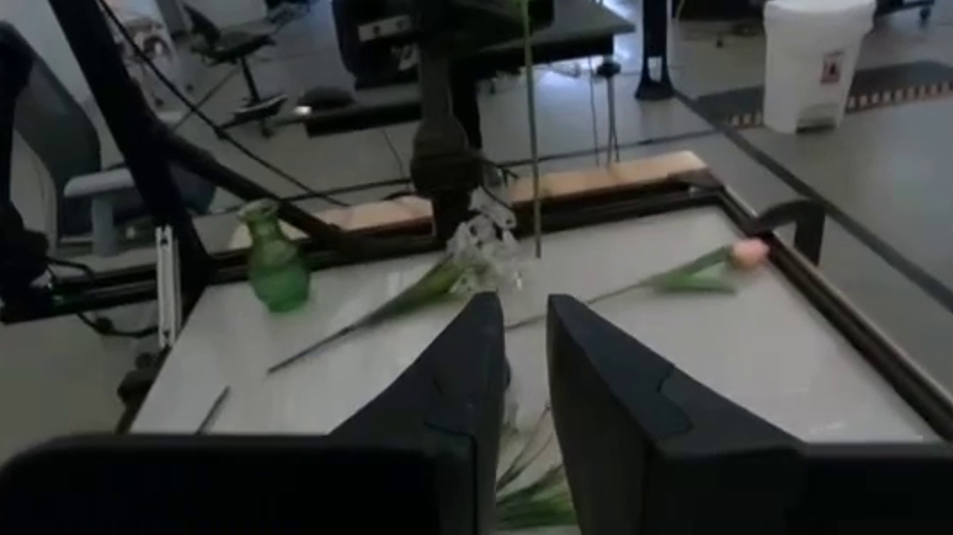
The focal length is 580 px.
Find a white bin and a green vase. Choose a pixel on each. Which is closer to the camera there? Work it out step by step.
White bin: at (816, 22), depth: about 258.9 cm
Green vase: at (276, 267), depth: about 68.4 cm
Depths: 68.4 < 258.9
Closer to the camera: green vase
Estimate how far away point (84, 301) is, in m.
0.801
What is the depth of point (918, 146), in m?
2.618
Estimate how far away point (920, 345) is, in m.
1.625
